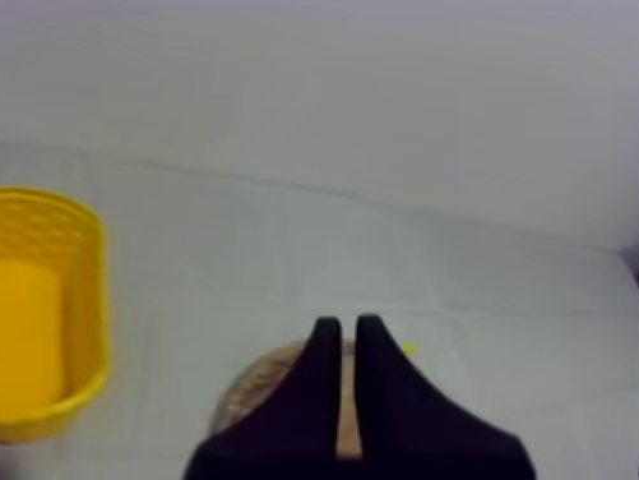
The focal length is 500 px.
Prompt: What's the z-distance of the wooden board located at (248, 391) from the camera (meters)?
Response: 0.525m.

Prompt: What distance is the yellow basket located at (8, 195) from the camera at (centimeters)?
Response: 41.6cm.

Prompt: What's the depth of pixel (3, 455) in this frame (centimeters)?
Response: 36.5cm.

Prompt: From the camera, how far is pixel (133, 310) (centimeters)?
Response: 53.4cm.

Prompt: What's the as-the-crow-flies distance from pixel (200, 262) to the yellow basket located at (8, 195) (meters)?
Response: 0.268m.

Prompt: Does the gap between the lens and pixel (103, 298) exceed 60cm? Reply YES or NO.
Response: NO.

